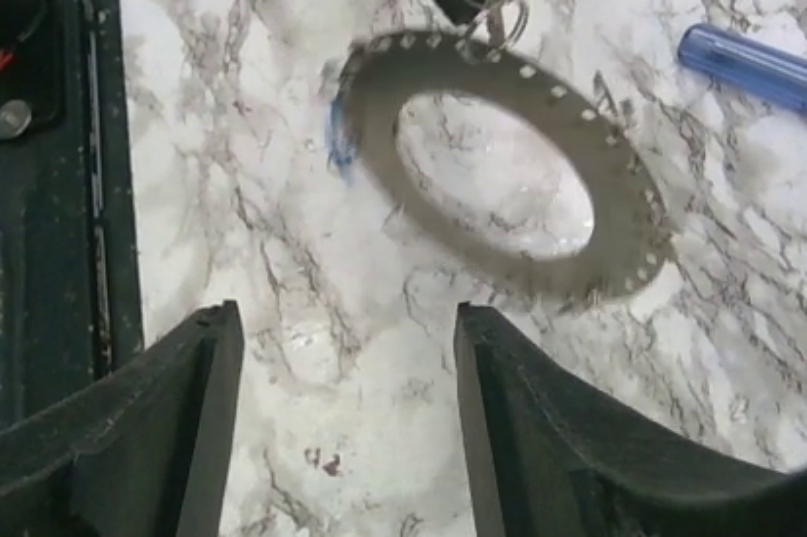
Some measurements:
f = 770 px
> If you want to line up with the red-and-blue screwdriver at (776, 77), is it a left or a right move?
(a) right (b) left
(a)
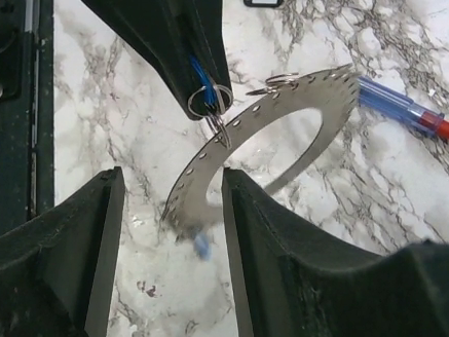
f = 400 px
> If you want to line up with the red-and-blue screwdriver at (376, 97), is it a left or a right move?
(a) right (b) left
(a)
